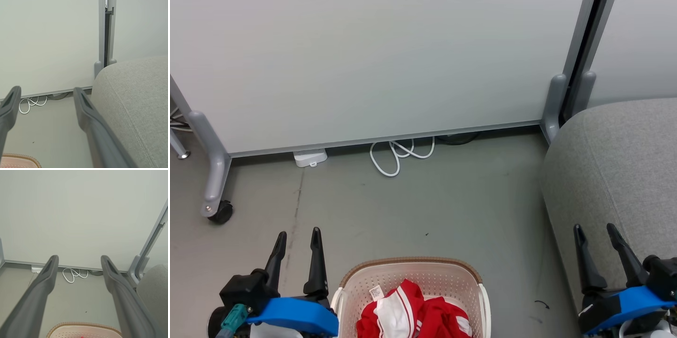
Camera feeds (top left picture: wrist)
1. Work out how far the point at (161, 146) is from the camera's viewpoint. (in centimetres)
23.9
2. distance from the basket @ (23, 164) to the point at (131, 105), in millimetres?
385
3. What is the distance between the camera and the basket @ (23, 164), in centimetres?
40.7
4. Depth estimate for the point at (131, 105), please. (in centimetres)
32.4
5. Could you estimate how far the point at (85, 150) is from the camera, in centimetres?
58.6
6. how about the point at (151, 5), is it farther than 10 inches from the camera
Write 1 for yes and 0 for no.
1
